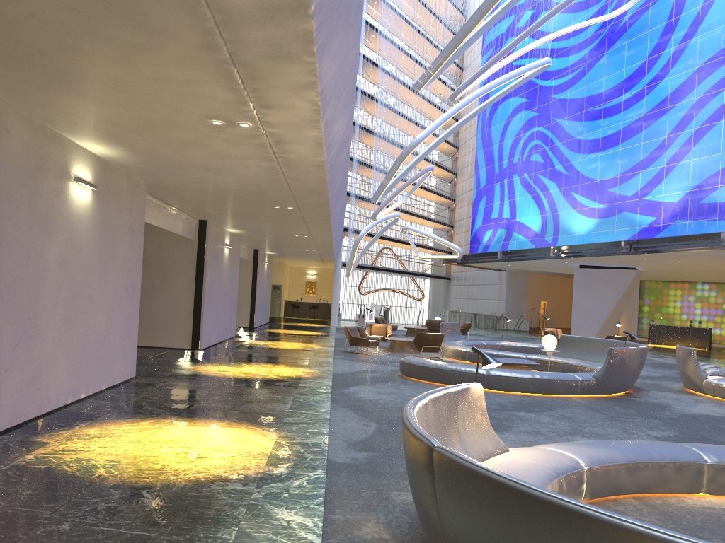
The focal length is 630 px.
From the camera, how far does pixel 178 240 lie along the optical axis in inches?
650

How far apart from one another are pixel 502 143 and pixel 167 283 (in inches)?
1126

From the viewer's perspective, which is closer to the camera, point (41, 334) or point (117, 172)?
point (41, 334)

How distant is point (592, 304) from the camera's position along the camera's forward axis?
3424 cm

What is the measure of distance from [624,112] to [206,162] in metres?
26.1

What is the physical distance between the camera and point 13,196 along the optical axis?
21.8 feet

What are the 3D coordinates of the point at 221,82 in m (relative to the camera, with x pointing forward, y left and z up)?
(5.40, 1.21, 1.81)

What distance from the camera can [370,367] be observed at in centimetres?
1487

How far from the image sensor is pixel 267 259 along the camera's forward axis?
30535 millimetres

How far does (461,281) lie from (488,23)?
127ft

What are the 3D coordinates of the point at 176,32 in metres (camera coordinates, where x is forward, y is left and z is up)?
(4.39, 1.30, 1.82)

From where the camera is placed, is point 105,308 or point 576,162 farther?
point 576,162

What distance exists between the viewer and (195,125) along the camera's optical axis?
6.90 metres

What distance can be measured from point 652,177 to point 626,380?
1836cm

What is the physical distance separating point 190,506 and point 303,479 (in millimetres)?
1183

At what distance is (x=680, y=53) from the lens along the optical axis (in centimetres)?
2665

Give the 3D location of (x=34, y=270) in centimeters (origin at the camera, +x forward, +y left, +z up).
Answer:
(720, 377, 26)

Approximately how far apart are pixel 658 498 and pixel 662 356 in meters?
20.9

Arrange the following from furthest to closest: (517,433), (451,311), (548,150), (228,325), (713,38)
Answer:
(451,311)
(548,150)
(713,38)
(228,325)
(517,433)

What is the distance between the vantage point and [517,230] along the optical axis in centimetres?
3747

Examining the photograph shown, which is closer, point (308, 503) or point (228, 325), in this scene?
point (308, 503)

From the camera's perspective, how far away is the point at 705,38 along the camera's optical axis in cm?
2547

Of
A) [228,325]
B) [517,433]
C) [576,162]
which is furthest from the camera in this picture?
[576,162]
